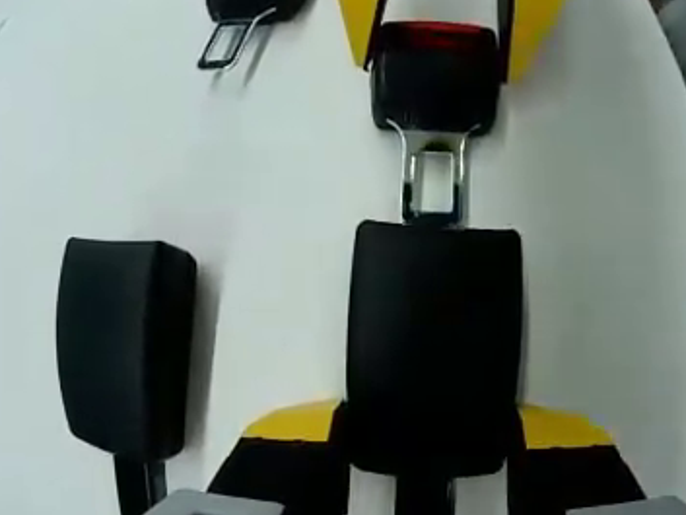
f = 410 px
Comparing pixel x=393, y=206 with pixel x=144, y=354, the object at greater depth is pixel x=393, y=206.
Pixel x=170, y=300 appears at a camera distance of 13.1 cm.
Pixel x=224, y=273 appears at a camera distance of 15.4 cm.
Seen from the camera, pixel x=646, y=463 lies at a depth of 11.2 cm.
